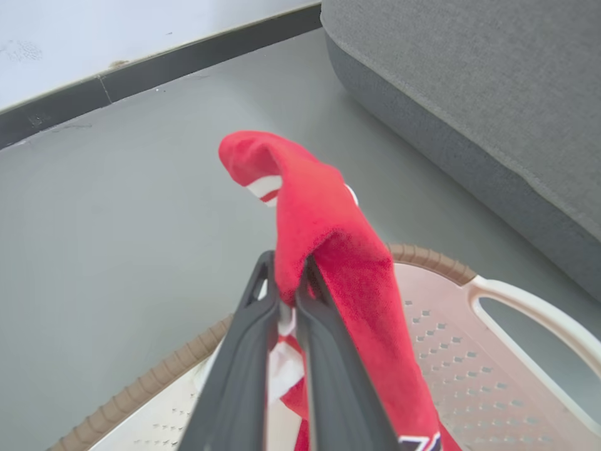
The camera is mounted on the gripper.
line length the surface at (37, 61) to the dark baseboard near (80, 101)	0.078 metres
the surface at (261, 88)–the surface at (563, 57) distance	0.464 metres
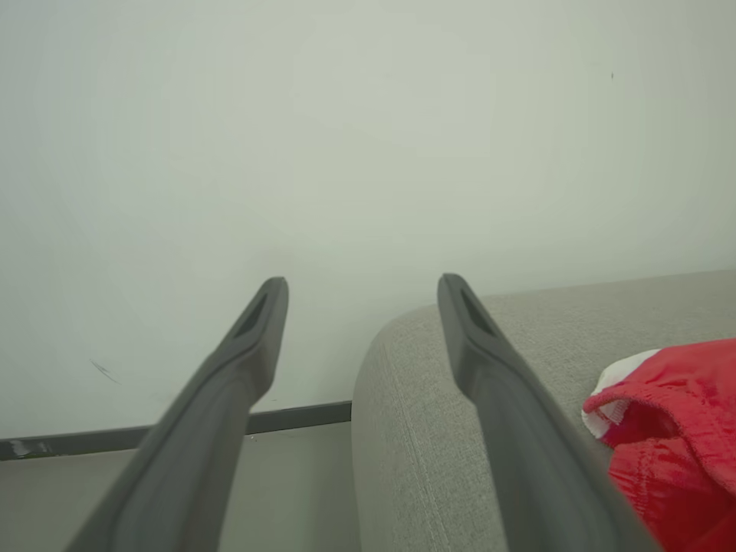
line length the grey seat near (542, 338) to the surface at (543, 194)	0.400 metres
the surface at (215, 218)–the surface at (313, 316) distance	0.238 metres
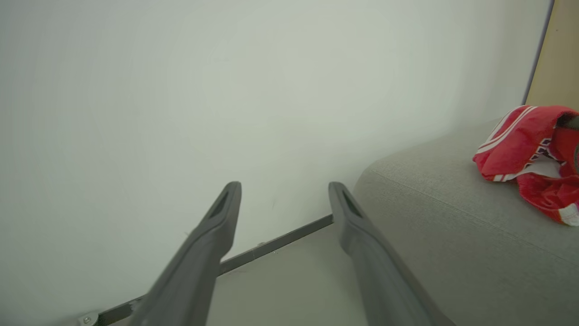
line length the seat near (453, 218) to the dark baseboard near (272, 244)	0.589 metres
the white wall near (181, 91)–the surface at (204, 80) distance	0.063 metres
